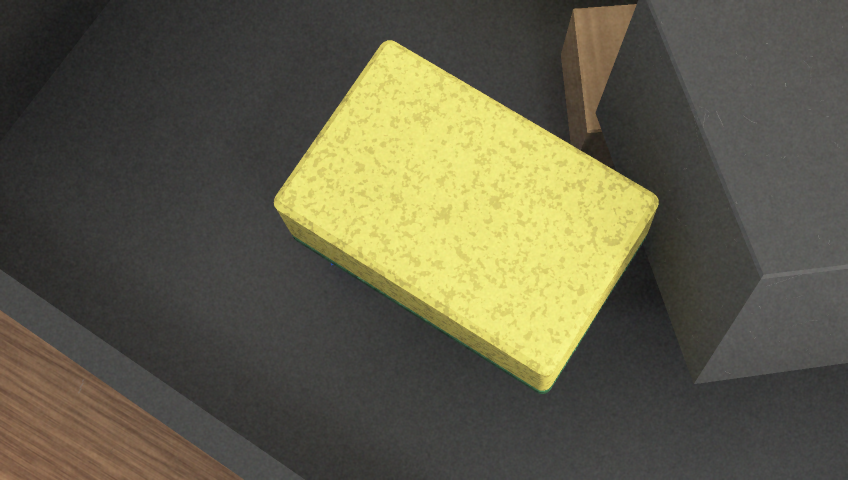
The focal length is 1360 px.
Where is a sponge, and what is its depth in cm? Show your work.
Position in the image: (466, 214)
Edge pixels: (326, 123), (606, 300)
Span in pixels = sqrt((606 - 326)^2 + (300 - 123)^2) = 331 px
Actual span ≈ 9.4 cm
Distance = focal length * actual span / span in pixels = 1360 * 9.4 / 331 = 38.6 cm
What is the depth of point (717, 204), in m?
0.364
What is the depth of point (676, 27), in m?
0.390
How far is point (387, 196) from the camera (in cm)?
38.3
